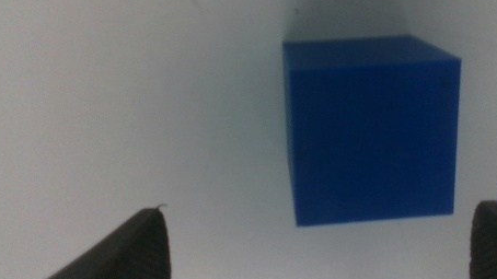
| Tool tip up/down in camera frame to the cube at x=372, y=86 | up |
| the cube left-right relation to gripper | right |
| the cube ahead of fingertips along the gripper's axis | 3.6 cm |
